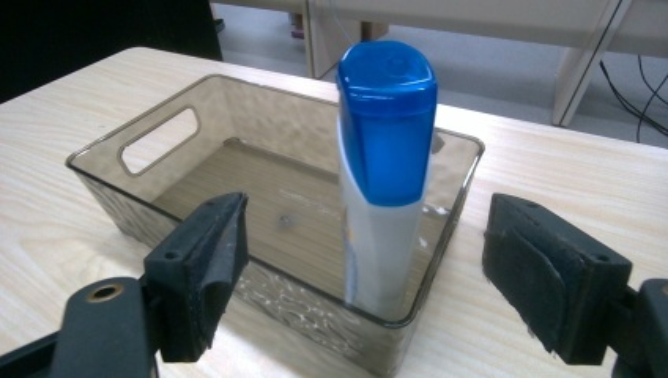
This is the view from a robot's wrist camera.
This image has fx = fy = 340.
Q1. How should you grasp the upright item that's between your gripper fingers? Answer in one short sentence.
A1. Close the fingers gently on its sides and lift it straight up so that it clears the walls around it.

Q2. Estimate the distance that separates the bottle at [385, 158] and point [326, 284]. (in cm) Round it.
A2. About 16 cm

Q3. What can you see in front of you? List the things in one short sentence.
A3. I can see a white bottle with a blue cap, a translucent plastic bin, a light wooden table, my gripper fingers and some dark cables in the background.

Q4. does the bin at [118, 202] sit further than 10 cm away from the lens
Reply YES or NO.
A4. YES

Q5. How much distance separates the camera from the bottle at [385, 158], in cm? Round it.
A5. About 11 cm

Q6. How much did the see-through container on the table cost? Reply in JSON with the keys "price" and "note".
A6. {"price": null, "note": "The price can't be told from the photo."}

